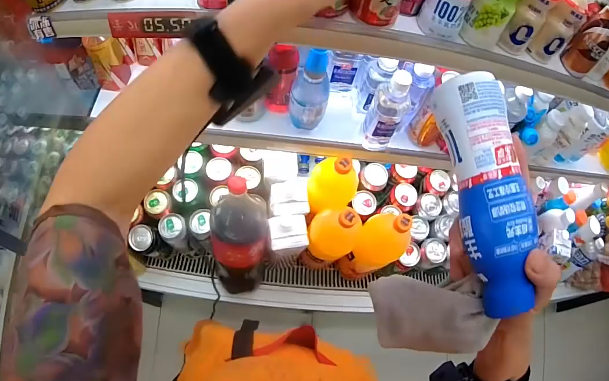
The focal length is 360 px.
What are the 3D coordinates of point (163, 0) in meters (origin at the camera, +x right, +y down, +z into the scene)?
(-0.182, -0.246, 0.393)

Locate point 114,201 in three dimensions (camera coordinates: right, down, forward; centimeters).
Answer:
(-13.1, 1.0, 22.3)

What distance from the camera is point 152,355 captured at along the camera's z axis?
4.044 ft

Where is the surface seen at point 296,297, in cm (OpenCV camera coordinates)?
(-1.7, 25.2, 81.4)

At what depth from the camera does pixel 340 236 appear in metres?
0.639

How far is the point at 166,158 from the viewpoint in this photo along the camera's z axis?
0.234 metres

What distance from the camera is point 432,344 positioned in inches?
10.62

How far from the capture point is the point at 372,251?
2.115 feet

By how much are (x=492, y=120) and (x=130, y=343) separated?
0.982 ft

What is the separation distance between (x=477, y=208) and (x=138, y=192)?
23.6 cm

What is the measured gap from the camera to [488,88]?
8.88 inches

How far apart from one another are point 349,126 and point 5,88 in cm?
100.5

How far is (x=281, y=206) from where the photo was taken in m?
0.655

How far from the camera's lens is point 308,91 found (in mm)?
571

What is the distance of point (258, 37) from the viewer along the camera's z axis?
8.72 inches
